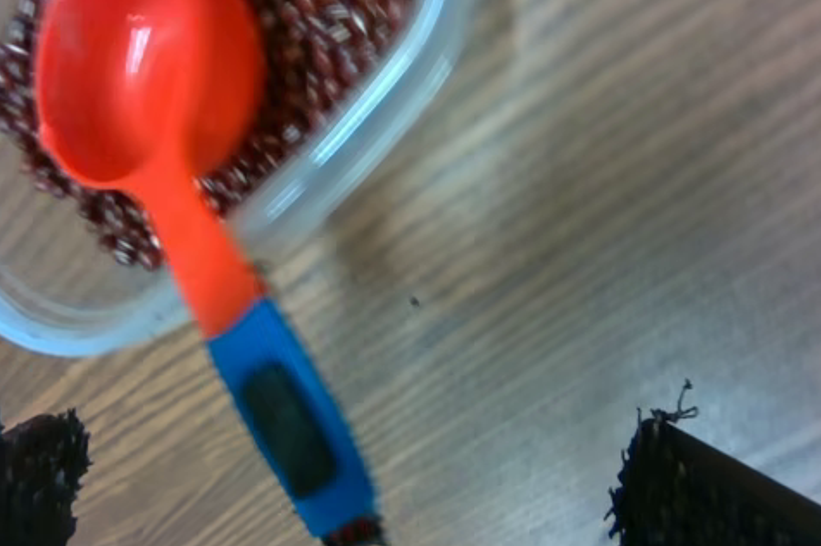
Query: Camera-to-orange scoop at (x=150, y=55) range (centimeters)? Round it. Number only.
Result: 15
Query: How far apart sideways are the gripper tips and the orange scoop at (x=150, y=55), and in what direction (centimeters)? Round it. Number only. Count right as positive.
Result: -6
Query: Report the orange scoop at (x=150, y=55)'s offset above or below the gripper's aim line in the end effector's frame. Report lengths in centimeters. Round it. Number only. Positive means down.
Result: -5
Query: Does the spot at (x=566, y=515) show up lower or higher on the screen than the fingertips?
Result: lower
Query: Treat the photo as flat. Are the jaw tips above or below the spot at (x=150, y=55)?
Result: below
